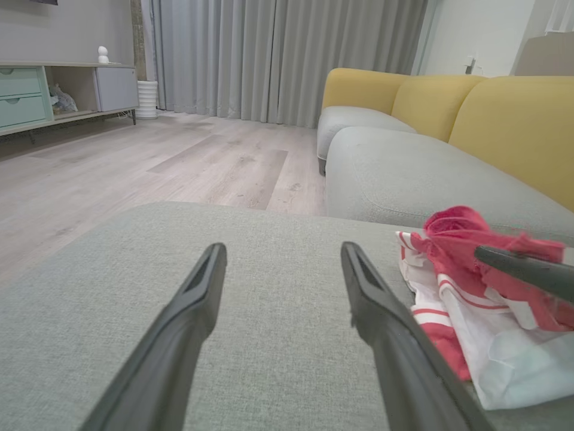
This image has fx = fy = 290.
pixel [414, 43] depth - 3186 mm
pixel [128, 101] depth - 2482 mm
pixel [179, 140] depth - 2318 mm
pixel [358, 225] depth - 430 mm
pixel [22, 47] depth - 1835 mm
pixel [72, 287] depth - 258 mm
